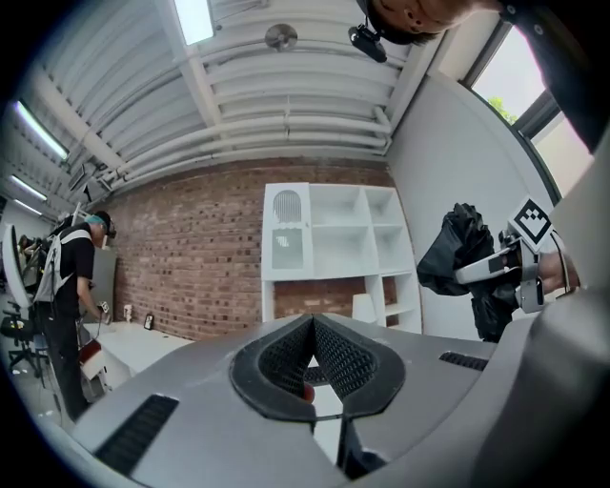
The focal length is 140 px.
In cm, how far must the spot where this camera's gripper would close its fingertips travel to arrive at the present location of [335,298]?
106.3

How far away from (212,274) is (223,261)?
6.05 inches

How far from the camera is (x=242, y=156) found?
4.613ft

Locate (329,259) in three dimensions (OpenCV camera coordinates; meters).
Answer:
(0.148, 0.136, 1.101)

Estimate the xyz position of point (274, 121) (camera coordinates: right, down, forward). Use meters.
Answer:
(-0.313, -1.047, 1.022)

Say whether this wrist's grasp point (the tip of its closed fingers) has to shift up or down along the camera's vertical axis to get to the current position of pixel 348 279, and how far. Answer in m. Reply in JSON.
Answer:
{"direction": "down", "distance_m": 0.251}

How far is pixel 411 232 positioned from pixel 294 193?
1.187m

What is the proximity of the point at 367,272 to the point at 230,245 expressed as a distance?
1095mm

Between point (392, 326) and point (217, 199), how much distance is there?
1.948 m

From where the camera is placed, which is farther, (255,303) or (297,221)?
(255,303)

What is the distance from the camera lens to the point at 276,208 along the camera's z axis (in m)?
0.918

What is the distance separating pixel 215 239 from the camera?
115.8 centimetres

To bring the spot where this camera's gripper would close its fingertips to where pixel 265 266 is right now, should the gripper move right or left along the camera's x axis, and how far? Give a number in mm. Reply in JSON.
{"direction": "left", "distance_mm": 264}

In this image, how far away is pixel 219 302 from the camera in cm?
101.3

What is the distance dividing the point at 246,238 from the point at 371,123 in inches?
61.18

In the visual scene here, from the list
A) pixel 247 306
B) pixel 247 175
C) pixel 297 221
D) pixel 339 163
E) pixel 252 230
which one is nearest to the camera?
pixel 297 221

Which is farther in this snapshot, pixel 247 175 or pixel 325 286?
pixel 247 175

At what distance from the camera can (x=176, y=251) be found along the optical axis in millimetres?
1101

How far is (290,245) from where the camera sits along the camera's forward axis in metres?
0.854

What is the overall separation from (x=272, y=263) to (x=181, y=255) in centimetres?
102.5

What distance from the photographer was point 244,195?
1.299 metres

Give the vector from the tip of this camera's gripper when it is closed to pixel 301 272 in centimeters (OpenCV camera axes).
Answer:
(-5.5, 11.7, 69.5)

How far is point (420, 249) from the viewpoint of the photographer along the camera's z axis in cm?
115.6

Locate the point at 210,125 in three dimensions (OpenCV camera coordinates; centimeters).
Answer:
(-100.7, -117.9, 104.6)

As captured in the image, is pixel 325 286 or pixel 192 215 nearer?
pixel 325 286

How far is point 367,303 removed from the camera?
2.798 feet

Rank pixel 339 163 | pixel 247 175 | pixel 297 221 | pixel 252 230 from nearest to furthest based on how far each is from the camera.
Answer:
pixel 297 221, pixel 252 230, pixel 247 175, pixel 339 163
